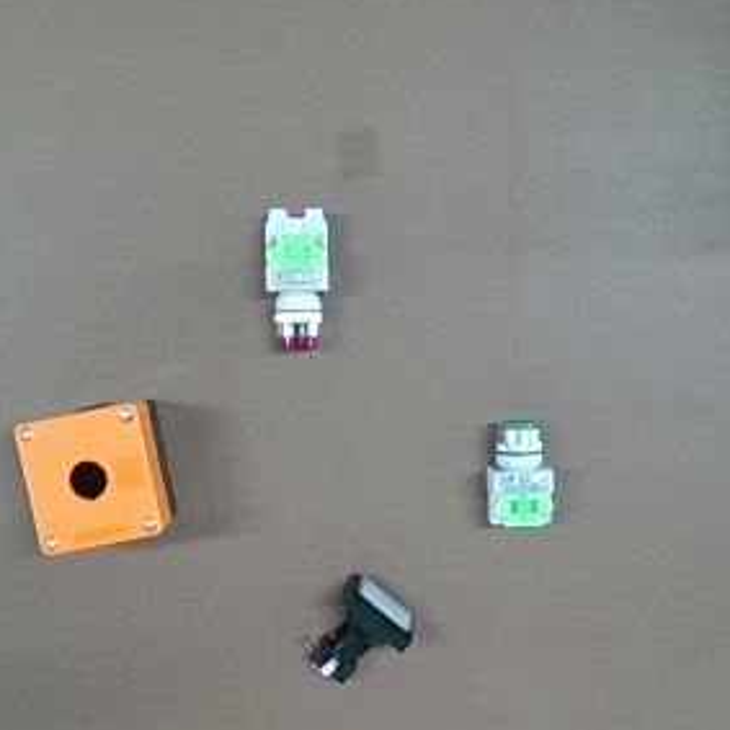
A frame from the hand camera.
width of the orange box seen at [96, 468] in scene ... 8.0 cm
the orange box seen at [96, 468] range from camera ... 57.4 cm
